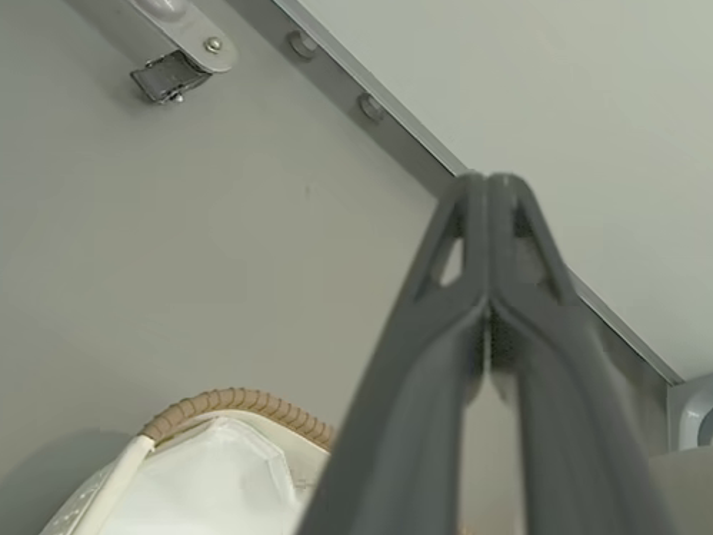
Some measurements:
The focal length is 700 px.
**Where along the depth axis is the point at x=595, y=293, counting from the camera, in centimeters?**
about 84.0 cm

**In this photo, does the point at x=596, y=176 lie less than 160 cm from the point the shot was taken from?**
yes

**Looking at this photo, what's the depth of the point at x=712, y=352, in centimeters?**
about 84.8 cm

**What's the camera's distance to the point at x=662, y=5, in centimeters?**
about 54.2 cm

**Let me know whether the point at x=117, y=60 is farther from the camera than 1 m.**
no

